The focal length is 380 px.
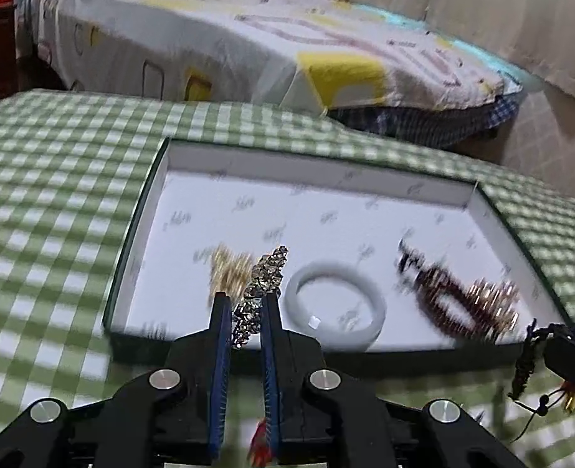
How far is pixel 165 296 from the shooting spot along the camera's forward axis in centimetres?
23.2

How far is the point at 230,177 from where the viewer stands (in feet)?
1.155

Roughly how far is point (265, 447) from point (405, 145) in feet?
1.656

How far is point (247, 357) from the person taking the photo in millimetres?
187

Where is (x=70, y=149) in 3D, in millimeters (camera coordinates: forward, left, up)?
(338, 218, 84)

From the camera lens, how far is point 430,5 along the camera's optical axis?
155.6 cm

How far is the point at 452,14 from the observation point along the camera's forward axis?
147.2cm

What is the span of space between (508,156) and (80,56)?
6.110ft

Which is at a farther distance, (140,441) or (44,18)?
(44,18)

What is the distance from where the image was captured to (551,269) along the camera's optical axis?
14.04 inches

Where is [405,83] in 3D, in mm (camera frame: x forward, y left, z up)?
(739, -254, 310)

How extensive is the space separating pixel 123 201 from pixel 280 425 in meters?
0.271

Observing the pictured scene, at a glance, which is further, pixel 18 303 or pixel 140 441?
pixel 18 303

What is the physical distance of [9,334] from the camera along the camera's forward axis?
6.97 inches

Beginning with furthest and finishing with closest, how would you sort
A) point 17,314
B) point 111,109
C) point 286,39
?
point 286,39 > point 111,109 > point 17,314

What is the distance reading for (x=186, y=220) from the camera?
0.293m

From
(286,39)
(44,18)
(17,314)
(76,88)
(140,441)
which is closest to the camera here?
(140,441)

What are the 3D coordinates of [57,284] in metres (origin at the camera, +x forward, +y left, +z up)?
(0.216, 0.147, -0.035)

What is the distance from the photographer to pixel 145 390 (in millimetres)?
70

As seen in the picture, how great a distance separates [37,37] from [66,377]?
197.2cm

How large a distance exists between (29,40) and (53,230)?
2.204m

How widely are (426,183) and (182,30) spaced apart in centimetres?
57.0

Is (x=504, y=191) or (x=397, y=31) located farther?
(x=397, y=31)
